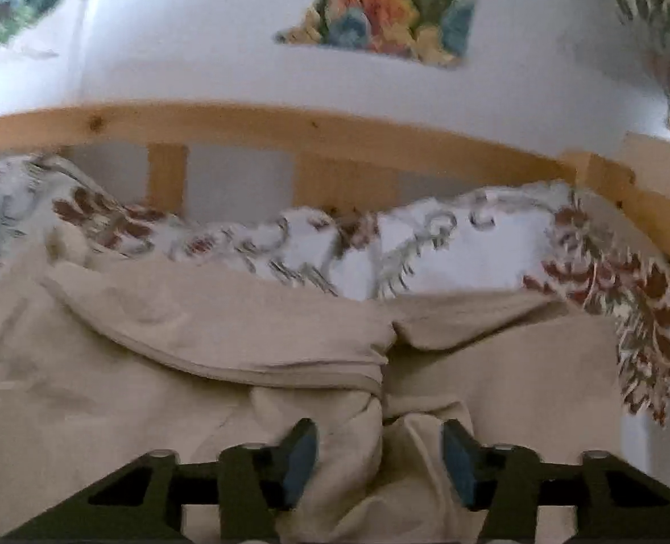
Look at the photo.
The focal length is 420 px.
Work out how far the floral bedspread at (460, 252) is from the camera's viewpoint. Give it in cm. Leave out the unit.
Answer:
32.6
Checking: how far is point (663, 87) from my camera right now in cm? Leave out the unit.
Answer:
36.3
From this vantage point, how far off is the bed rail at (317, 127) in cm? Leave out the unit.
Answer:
46.9
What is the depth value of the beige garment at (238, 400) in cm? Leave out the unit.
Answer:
18.7
